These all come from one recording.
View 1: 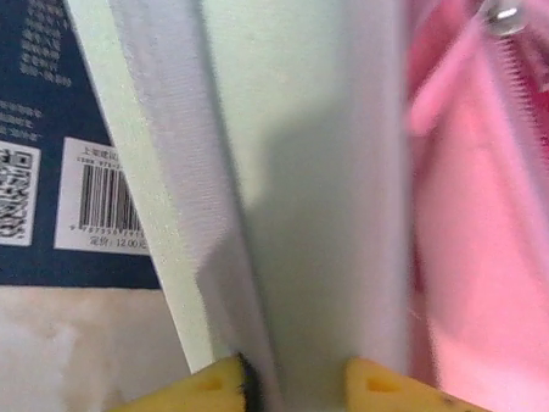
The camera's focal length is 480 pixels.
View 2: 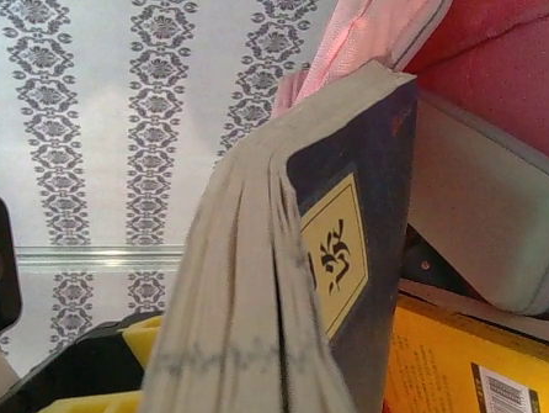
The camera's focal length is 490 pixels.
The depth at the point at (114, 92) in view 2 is 629 millimetres.
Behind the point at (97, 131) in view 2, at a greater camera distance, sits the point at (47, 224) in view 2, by 166 millimetres.
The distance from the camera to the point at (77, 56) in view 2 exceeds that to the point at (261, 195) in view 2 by 488 millimetres.
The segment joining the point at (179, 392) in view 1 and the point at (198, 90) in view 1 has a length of 49 millimetres.
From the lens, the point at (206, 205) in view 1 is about 84 millimetres away.
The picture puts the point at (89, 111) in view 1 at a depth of 132 millimetres.
